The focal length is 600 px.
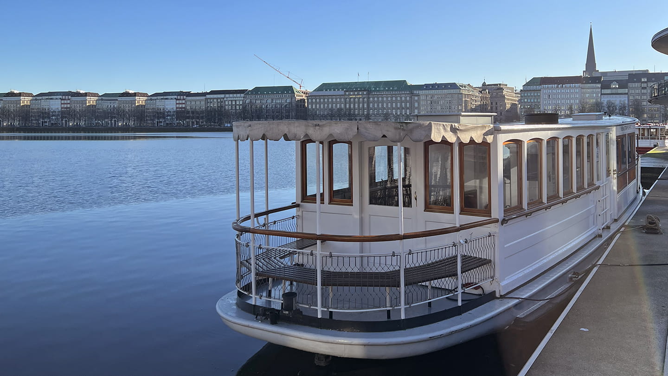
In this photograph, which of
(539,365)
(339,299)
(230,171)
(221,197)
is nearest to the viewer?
(539,365)

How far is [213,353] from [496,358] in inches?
179

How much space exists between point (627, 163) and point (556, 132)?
8439mm

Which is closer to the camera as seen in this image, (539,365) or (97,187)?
(539,365)

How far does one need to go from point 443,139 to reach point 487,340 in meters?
3.12

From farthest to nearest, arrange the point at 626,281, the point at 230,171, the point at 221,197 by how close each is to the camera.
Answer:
1. the point at 230,171
2. the point at 221,197
3. the point at 626,281

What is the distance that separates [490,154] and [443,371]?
308cm

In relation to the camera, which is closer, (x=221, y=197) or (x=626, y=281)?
(x=626, y=281)

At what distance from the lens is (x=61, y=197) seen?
31516 mm

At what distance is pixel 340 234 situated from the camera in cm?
920

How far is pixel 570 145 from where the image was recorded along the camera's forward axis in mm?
10680

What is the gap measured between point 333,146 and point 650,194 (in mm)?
16654

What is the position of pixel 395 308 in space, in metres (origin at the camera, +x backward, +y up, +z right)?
(-7.30, -1.45, 0.75)

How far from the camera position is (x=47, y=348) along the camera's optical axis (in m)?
10.2

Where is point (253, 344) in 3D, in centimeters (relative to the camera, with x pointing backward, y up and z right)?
(-1038, -268, -137)

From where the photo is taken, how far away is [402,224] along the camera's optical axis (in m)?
7.74

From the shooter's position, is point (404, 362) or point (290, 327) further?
point (404, 362)

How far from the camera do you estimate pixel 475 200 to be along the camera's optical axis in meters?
8.40

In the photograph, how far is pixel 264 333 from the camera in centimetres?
732

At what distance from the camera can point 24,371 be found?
30.6 feet

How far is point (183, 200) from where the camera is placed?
29828 millimetres

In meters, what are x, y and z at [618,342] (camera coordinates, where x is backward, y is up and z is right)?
(-7.31, -1.87, 3.44)

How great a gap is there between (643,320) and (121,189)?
31.9 meters
